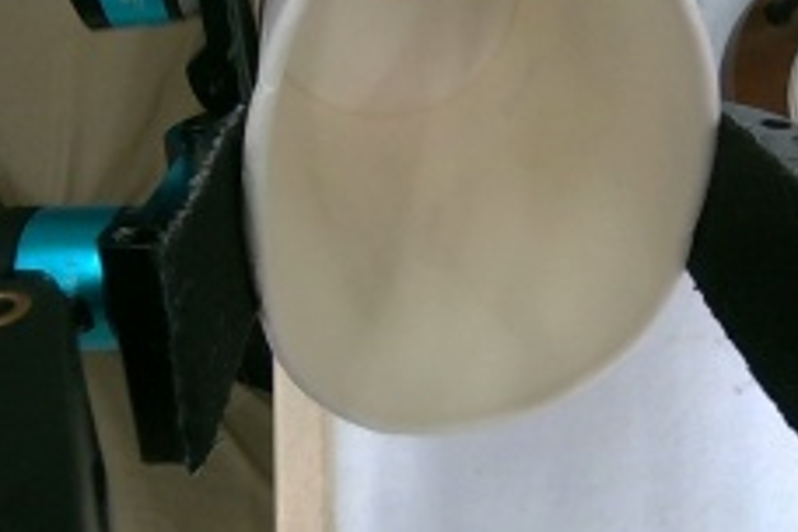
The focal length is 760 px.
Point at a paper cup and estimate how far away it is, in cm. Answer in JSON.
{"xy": [484, 106], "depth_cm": 15.0}
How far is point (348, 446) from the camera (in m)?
0.220
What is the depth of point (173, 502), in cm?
30.5
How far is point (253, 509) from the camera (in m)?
0.310
